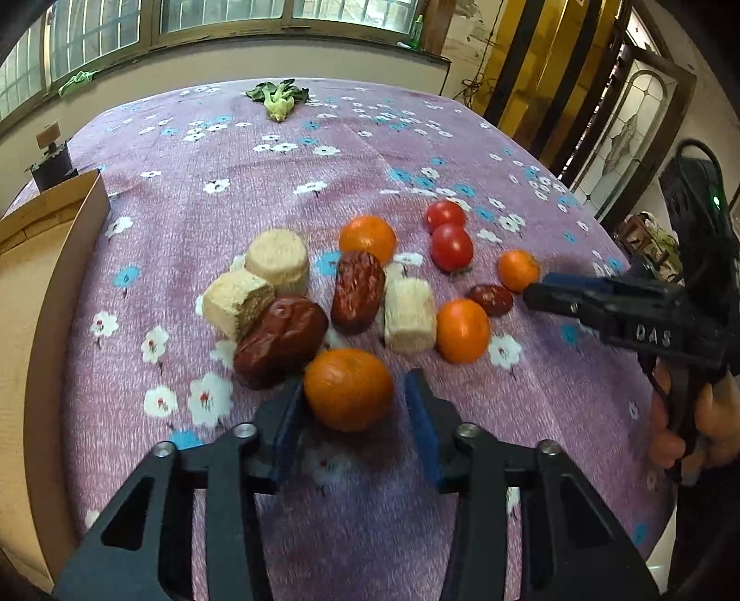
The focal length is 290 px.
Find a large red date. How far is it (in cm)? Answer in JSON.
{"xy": [280, 339], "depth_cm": 11.4}
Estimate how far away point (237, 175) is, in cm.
21.3
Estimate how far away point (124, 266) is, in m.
0.142
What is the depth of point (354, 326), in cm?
13.6
